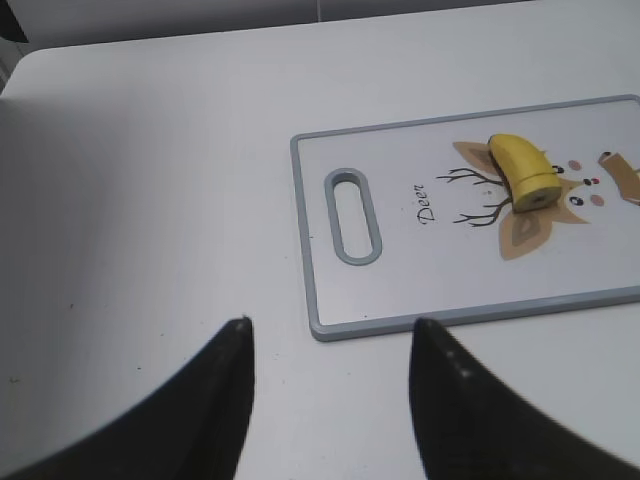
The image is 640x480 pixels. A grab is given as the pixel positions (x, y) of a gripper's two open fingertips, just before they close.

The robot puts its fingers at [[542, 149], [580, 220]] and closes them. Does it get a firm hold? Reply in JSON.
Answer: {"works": false, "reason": "slips"}

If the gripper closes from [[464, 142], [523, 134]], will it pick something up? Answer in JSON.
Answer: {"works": false, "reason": "slips"}

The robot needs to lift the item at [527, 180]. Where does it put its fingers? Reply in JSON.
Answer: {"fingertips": [[467, 163], [535, 144]]}

